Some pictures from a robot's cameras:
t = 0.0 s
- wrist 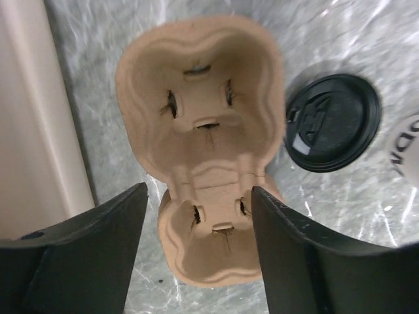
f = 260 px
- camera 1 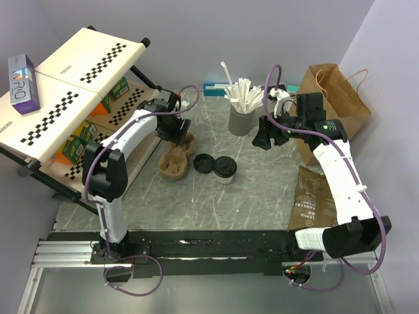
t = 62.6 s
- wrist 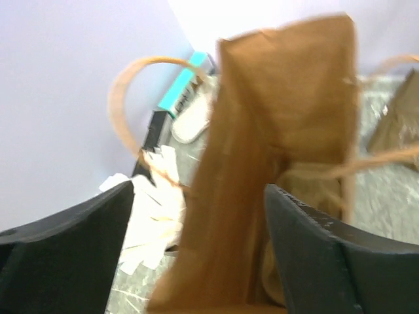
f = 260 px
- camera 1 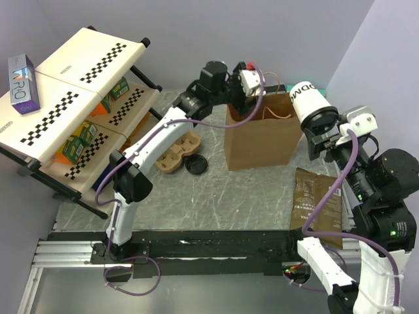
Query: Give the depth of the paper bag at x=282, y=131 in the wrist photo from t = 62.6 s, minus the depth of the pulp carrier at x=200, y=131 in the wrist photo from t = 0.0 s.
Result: 7.3 inches.
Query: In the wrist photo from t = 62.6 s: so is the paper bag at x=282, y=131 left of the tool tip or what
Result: No.
